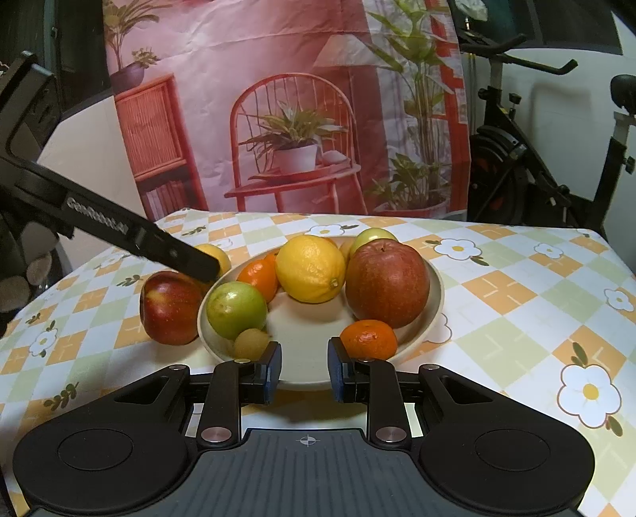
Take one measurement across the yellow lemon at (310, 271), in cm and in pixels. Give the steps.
Real size ~ 5.4 cm
Endpoints: (310, 235), (310, 302)
Size in the image = 302 - 235 = 67 px
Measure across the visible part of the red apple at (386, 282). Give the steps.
Real size ~ 5.9 cm
Endpoints: (346, 272), (428, 293)
Size in the image = sqrt((428 - 346)**2 + (293 - 272)**2) = 85 px
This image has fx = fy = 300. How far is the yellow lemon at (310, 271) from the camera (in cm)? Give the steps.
Distance from the camera = focal length * real size / size in the image = 300 * 5.4 / 67 = 24.2 cm
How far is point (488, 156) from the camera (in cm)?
97.9
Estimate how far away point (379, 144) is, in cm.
93.6
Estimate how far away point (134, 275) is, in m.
0.393
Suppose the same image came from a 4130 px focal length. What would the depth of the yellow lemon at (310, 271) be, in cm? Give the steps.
Distance from the camera = focal length * real size / size in the image = 4130 * 5.4 / 67 = 332.9 cm
